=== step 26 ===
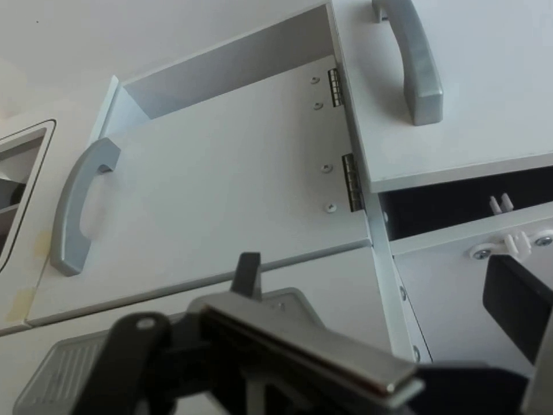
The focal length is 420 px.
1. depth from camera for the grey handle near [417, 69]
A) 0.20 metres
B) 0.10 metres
A) 0.20 metres
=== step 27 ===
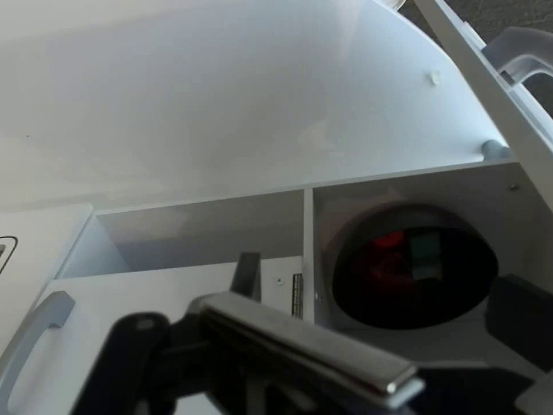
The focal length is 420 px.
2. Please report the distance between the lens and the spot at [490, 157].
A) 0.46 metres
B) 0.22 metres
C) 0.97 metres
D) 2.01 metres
A) 0.46 metres
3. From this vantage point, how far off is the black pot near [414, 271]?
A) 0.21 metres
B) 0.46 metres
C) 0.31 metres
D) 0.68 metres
B) 0.46 metres
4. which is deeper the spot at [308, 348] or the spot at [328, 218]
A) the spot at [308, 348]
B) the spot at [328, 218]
B) the spot at [328, 218]
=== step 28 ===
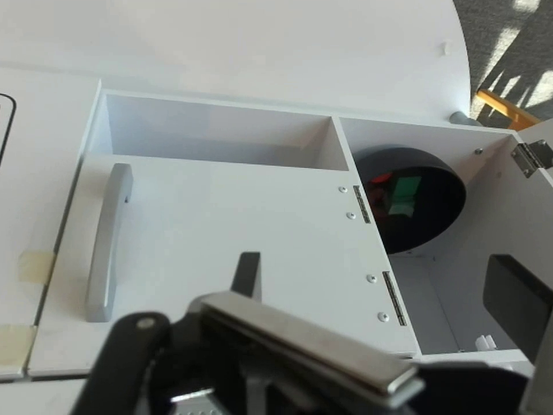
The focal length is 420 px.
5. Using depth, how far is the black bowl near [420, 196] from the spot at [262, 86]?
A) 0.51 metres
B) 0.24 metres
B) 0.24 metres
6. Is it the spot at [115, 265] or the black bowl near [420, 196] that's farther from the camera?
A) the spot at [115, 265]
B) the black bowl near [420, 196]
B) the black bowl near [420, 196]
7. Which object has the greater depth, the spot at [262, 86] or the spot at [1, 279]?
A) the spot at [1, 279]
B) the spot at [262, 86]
B) the spot at [262, 86]
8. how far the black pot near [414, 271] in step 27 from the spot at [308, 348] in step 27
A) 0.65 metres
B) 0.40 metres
B) 0.40 metres
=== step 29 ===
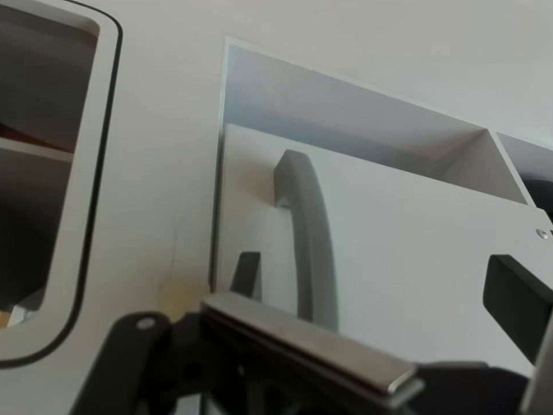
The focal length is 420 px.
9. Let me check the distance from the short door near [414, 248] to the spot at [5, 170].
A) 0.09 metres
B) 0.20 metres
B) 0.20 metres
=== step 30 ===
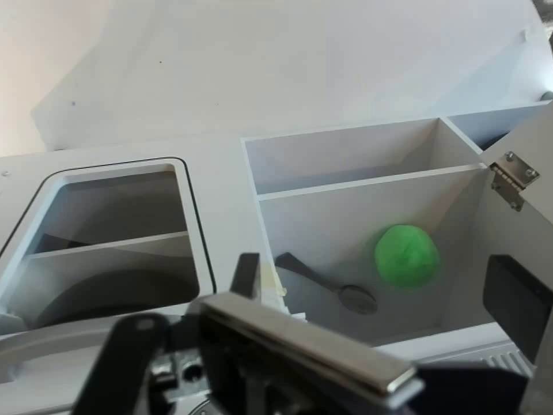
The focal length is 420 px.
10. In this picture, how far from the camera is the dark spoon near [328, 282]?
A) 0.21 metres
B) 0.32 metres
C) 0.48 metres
C) 0.48 metres
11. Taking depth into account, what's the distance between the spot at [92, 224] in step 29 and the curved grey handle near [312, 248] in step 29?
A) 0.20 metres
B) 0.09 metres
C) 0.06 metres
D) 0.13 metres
B) 0.09 metres
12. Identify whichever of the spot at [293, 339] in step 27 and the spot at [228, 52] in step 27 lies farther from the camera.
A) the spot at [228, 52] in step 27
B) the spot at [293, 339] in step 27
A) the spot at [228, 52] in step 27
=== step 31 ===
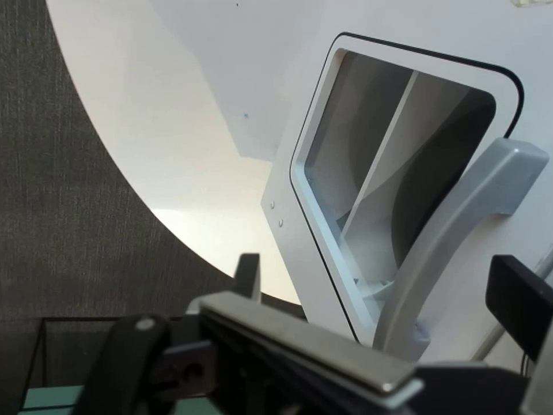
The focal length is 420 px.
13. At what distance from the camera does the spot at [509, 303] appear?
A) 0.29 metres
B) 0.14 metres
B) 0.14 metres
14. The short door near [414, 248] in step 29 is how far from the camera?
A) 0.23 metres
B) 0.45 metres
A) 0.23 metres
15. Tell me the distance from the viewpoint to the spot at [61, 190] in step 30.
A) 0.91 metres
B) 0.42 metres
B) 0.42 metres
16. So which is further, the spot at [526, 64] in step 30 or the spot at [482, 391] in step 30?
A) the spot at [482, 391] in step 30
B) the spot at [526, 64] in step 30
B) the spot at [526, 64] in step 30
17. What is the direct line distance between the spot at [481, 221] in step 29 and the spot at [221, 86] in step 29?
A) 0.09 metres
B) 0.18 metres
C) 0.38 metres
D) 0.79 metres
B) 0.18 metres
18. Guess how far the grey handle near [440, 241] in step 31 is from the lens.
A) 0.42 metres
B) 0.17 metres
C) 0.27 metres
B) 0.17 metres
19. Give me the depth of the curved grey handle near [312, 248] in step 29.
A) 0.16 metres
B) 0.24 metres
A) 0.16 metres
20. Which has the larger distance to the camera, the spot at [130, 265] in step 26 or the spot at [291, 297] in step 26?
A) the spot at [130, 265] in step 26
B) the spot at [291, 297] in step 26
A) the spot at [130, 265] in step 26
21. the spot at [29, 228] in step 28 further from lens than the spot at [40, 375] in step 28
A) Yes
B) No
A) Yes
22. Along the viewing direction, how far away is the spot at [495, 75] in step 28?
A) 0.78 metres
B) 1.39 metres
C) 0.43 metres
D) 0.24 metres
B) 1.39 metres
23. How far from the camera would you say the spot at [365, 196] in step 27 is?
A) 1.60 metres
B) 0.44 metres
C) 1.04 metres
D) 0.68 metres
B) 0.44 metres
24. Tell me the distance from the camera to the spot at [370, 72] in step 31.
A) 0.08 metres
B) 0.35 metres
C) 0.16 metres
B) 0.35 metres
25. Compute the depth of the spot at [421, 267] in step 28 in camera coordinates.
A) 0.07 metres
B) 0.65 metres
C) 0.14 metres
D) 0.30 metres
B) 0.65 metres
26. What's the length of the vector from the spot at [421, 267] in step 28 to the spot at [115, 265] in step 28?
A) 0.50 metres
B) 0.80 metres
A) 0.50 metres
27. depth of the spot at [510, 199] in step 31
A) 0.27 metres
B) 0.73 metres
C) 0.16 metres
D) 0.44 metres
C) 0.16 metres
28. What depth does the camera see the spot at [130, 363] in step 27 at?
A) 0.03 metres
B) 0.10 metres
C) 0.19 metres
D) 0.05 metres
B) 0.10 metres
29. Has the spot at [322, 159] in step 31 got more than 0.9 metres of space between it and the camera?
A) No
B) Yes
A) No
